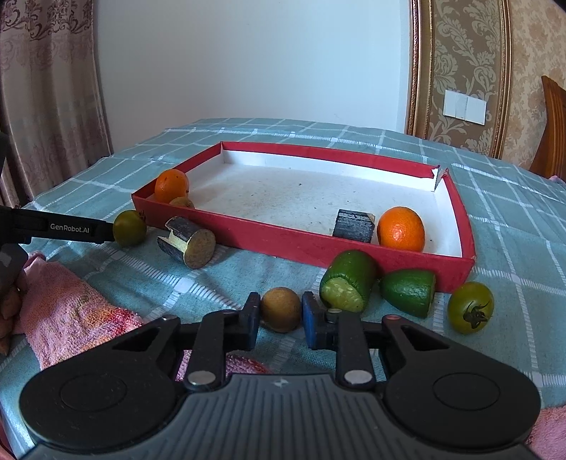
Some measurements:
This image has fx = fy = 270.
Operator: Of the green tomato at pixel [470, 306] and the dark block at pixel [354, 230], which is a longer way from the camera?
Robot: The dark block.
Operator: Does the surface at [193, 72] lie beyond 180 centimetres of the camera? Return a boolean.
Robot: False
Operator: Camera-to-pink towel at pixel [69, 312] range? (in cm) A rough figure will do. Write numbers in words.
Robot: Thirteen centimetres.
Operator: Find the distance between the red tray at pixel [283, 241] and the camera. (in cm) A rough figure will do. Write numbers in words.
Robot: Nineteen centimetres.
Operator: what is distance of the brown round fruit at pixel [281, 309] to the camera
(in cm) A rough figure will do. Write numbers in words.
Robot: Thirteen centimetres.
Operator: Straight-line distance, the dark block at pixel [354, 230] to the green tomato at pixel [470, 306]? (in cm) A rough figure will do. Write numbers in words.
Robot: Ten centimetres.
